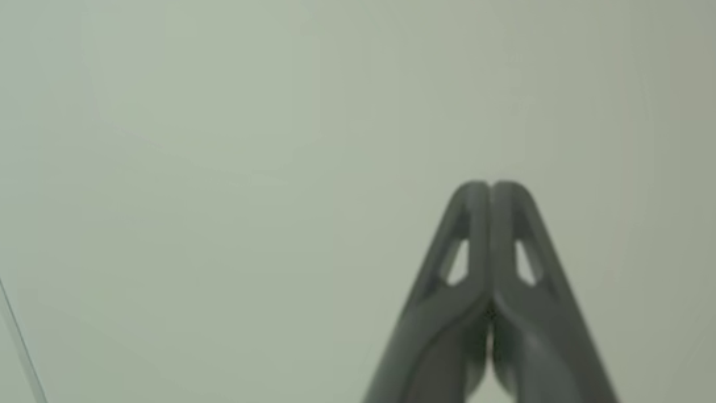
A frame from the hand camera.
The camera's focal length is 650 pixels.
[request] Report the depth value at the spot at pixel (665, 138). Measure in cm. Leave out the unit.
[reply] 70.0
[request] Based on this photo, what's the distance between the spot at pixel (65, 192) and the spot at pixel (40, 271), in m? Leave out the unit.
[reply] 0.148
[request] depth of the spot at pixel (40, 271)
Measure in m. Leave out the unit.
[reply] 1.000
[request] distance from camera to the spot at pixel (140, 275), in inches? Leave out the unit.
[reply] 38.0
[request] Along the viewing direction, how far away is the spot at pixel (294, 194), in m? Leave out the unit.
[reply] 0.848
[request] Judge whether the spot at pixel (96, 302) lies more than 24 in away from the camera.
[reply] Yep.
